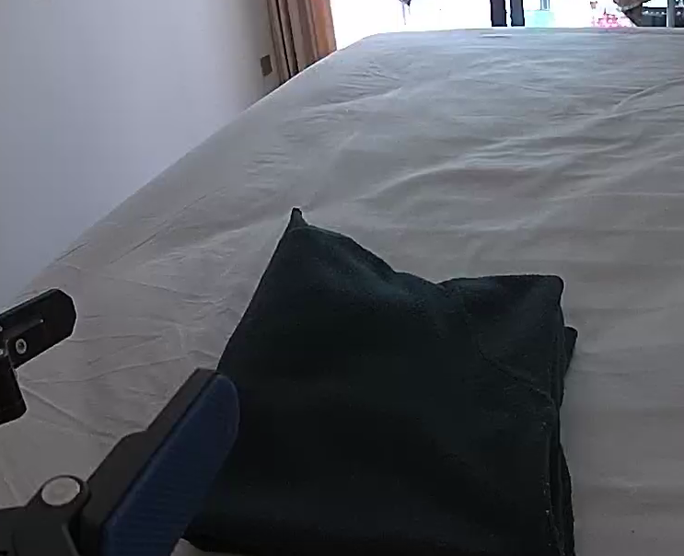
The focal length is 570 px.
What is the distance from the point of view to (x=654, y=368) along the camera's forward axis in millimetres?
362

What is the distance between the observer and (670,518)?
0.861 feet

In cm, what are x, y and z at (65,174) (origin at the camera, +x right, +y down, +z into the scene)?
(-81.0, -26.4, 146.9)

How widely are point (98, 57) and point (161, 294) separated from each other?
4.300 ft

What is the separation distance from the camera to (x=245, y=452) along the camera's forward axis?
36.7cm

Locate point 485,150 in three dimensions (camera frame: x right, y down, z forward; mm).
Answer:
(197, -176, 746)

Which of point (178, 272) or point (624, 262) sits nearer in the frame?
point (624, 262)

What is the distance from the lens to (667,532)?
0.839ft

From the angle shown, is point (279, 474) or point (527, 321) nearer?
point (279, 474)

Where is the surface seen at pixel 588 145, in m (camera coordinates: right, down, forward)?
(0.340, -0.181, 0.711)

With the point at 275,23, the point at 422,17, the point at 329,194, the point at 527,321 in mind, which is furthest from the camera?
the point at 422,17

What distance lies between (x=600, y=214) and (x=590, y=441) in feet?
1.013

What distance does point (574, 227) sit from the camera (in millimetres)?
543

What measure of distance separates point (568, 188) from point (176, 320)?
1.511 ft

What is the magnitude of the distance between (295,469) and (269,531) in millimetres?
48

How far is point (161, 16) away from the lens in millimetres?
1775

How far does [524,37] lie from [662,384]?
4.270ft

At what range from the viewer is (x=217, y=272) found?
0.576 meters

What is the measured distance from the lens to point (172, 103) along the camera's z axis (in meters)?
1.926

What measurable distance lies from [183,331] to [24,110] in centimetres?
116.0

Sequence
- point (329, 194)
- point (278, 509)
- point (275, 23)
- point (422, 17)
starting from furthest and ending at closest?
1. point (422, 17)
2. point (275, 23)
3. point (329, 194)
4. point (278, 509)

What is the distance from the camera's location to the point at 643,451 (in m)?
0.308

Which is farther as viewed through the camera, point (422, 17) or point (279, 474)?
point (422, 17)
